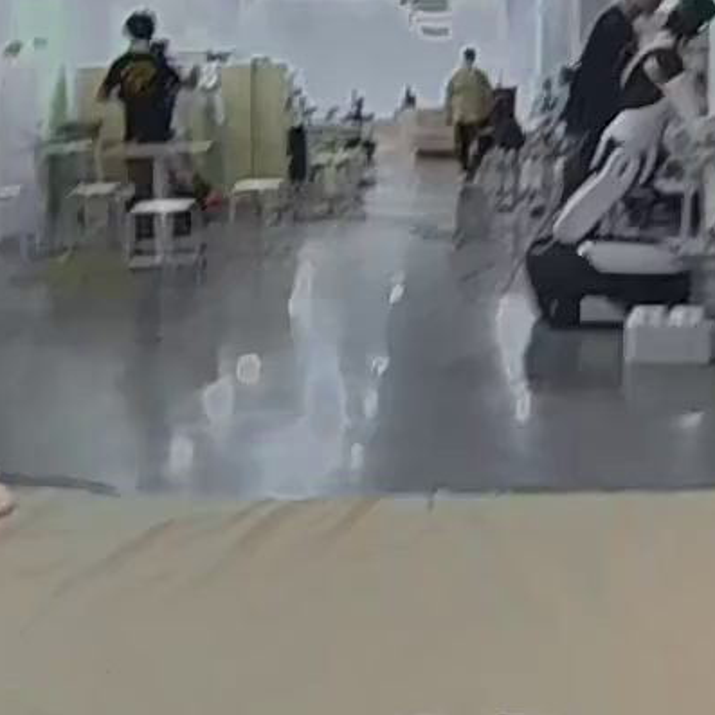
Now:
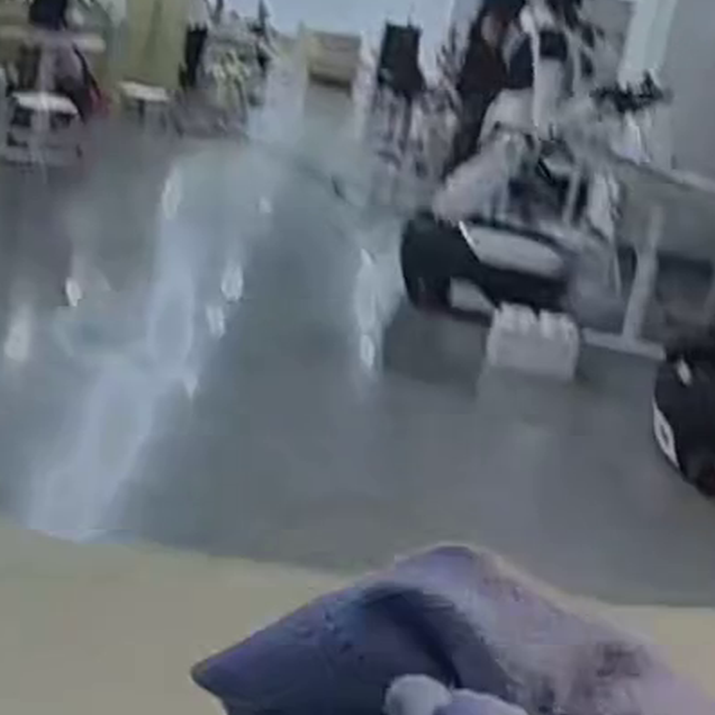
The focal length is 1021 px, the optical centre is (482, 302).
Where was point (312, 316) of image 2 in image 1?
[455, 354]
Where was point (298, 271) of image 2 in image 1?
[437, 324]
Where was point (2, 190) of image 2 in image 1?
[137, 295]
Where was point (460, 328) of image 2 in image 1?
[596, 339]
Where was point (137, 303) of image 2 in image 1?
[288, 382]
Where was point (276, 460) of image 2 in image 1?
[437, 479]
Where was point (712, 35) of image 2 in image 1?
out of view
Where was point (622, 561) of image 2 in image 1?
out of view
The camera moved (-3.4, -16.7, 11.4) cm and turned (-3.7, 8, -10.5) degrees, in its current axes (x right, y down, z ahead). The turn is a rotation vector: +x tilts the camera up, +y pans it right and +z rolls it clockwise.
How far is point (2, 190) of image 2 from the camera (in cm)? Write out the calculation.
Match in image 1: (137, 295)
Lens distortion: too large to triangulate
Depth by eye ≈ 465.0 cm
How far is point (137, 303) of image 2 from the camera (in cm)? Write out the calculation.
Match in image 1: (288, 382)
Lens distortion: too large to triangulate
Depth by eye ≈ 349.8 cm
